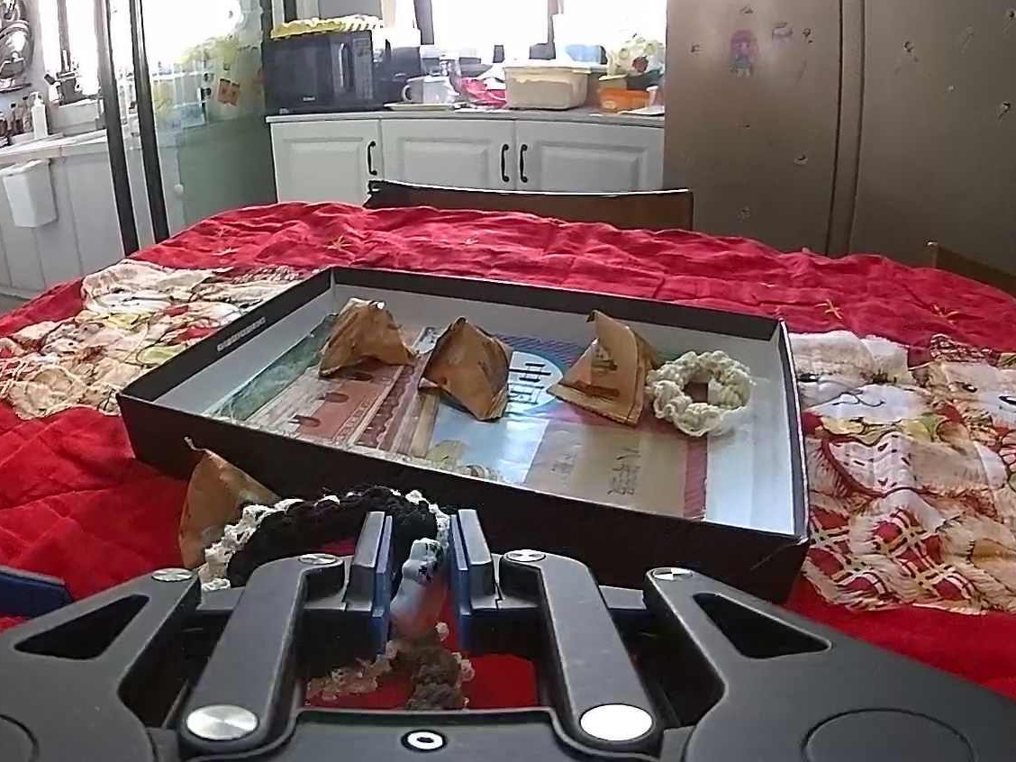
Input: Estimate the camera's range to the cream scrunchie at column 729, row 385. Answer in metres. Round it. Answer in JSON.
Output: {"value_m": 0.34}
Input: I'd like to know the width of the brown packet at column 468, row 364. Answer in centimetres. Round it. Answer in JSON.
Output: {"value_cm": 5}
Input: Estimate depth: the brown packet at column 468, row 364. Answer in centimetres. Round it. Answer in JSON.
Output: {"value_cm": 35}
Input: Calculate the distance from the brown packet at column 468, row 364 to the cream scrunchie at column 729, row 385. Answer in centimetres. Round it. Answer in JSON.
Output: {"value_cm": 14}
